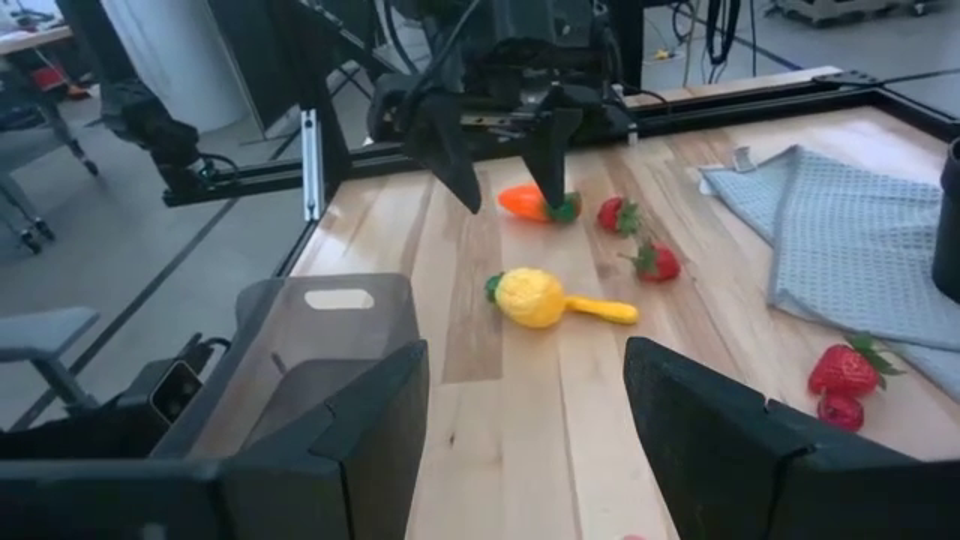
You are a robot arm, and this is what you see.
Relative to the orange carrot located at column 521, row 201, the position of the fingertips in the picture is lower.
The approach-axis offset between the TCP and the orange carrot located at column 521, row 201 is 42 cm.
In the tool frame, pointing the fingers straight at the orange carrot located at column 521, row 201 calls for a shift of 3 cm to the right and 6 cm down.
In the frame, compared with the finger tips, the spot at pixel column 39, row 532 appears lower.
